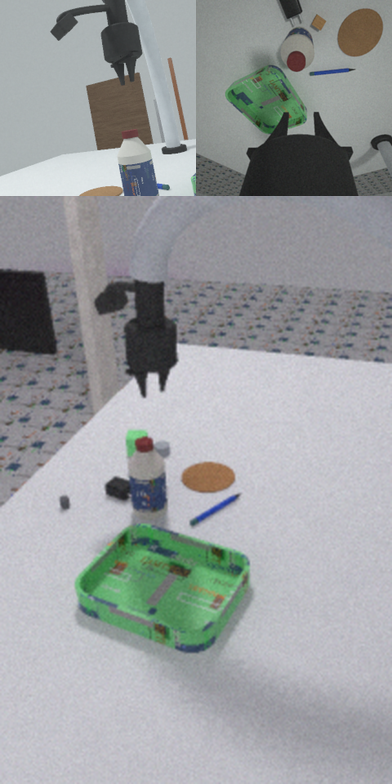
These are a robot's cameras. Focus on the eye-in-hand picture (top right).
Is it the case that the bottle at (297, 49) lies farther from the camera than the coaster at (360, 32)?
No
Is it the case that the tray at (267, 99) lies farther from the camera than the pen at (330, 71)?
Yes
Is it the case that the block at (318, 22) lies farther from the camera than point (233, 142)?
No
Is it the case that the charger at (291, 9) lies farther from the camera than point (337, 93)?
No
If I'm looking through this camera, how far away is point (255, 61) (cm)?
~35.3 cm
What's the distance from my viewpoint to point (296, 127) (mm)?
~503 mm
